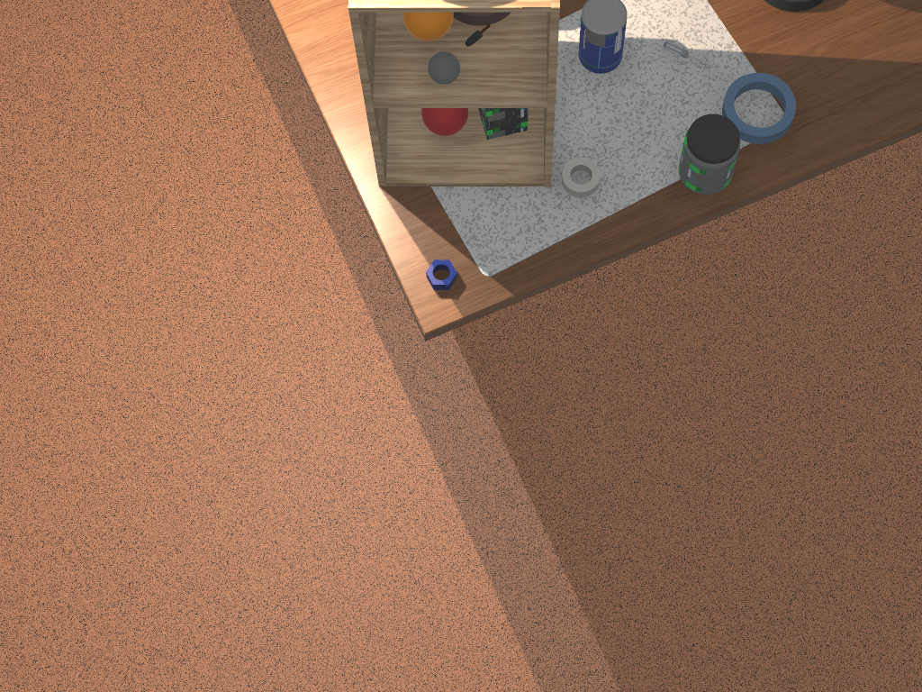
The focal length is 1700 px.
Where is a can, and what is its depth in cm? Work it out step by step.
Position in the image: (602, 35)
Opposite edges: (580, 34), (624, 38)
Size in the image = √((624 − 580)² + (38 − 34)²) = 44 px
Actual size ≈ 6.4 cm
Distance from the camera = focal length × actual size ÷ size in the image = 1700 × 6.4 ÷ 44 = 247.3 cm
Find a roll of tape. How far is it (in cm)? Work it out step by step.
Position in the image: (583, 167)
Opposite edges: (562, 177), (600, 177)
Size in the image = 600 − 562 = 38 px
Actual size ≈ 5.5 cm
Distance from the camera = focal length × actual size ÷ size in the image = 1700 × 5.5 ÷ 38 = 246.1 cm
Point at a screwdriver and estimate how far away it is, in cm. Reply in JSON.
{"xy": [681, 51], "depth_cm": 253.6}
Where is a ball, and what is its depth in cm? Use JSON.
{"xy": [444, 68], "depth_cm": 222.0}
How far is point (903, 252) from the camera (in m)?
3.397
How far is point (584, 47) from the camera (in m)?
2.489
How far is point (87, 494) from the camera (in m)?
3.274
